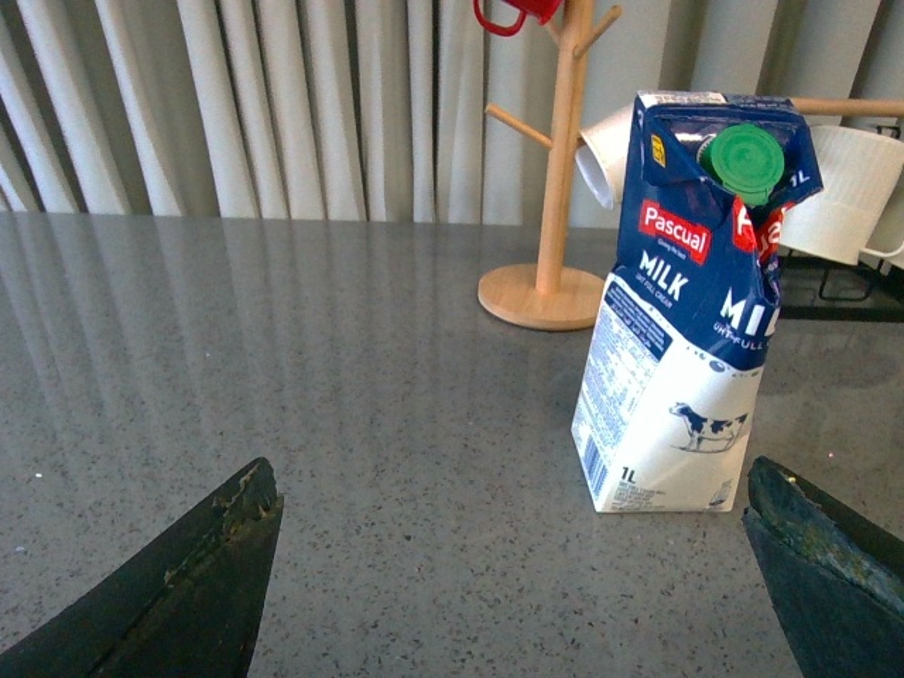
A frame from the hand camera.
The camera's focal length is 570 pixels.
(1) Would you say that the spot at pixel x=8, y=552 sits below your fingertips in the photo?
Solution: yes
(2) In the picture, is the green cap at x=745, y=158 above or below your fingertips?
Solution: above
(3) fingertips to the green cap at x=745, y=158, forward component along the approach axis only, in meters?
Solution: ~0.149 meters
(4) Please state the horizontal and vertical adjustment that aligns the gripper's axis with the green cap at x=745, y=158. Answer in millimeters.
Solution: 106 millimeters to the right / 24 millimeters up
